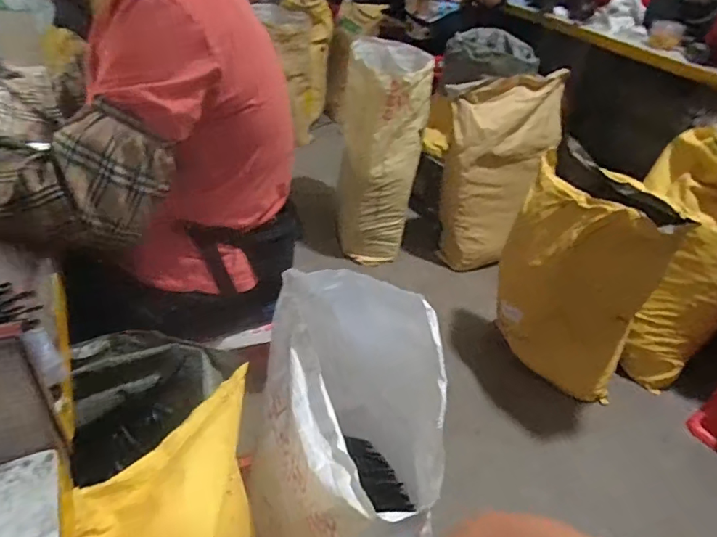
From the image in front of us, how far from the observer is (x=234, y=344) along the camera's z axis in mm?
856

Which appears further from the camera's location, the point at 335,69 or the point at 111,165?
the point at 335,69

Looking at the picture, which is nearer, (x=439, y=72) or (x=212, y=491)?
(x=212, y=491)

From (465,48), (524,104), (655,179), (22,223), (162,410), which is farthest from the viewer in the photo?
(465,48)

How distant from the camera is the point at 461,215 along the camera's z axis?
1.702m

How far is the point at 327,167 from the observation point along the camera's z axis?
8.761 feet

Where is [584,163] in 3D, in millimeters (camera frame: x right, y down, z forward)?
(545, -253, 1237)

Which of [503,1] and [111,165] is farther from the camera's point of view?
[503,1]

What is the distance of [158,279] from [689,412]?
1324 millimetres

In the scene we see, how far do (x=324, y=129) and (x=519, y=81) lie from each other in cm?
130.3

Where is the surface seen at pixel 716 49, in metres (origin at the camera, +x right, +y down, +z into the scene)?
(1.044, -0.638, 1.495)

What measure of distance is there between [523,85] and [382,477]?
123.5 cm

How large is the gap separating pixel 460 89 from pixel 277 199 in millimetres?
1018

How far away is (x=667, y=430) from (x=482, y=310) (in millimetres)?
621

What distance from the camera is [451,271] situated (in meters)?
1.747

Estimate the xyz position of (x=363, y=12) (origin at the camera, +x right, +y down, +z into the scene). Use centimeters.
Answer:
(2.7, -127.9, 256.4)

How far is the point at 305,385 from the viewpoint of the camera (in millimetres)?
662

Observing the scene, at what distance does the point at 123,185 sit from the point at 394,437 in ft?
2.043

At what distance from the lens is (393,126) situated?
1.531m

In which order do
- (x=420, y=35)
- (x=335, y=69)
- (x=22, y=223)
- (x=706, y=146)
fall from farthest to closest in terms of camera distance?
(x=335, y=69), (x=420, y=35), (x=706, y=146), (x=22, y=223)

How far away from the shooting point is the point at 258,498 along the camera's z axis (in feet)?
2.806

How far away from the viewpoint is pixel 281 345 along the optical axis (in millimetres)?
746

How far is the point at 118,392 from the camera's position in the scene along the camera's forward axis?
2.133 ft
